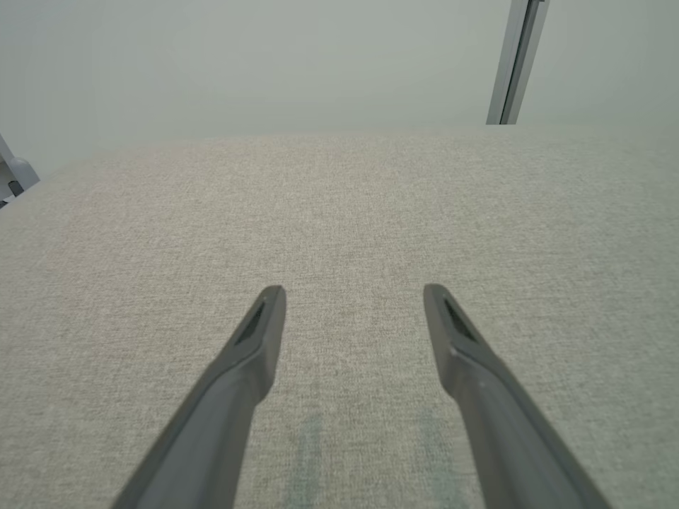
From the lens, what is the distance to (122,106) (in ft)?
2.17

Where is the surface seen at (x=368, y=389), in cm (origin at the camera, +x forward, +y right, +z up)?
(14.8, 1.3, -5.9)

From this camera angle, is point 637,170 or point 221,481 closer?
point 221,481

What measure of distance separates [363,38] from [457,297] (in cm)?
55.9

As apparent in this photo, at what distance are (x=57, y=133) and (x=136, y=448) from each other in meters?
0.79

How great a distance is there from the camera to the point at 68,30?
0.58 metres

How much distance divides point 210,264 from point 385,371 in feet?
0.41

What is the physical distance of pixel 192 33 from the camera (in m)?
0.59

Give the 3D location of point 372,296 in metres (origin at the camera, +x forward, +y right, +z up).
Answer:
(0.186, 0.018, -0.023)

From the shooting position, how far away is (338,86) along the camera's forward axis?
633 millimetres

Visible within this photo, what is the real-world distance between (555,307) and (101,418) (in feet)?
0.72

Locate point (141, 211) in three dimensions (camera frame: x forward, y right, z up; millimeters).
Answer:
(276, -152, 33)

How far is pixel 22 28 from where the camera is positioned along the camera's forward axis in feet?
1.91

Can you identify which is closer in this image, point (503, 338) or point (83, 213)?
point (503, 338)

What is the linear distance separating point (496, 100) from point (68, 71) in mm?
771

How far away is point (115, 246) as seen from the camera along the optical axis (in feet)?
0.80

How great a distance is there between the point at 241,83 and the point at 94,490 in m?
0.64

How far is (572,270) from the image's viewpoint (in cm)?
18.9

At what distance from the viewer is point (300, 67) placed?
61.5 cm

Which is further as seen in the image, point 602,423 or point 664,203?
point 664,203

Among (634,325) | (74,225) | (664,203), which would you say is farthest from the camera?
(74,225)

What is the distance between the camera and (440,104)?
2.129 ft

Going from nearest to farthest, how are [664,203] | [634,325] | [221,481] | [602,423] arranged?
1. [221,481]
2. [602,423]
3. [634,325]
4. [664,203]
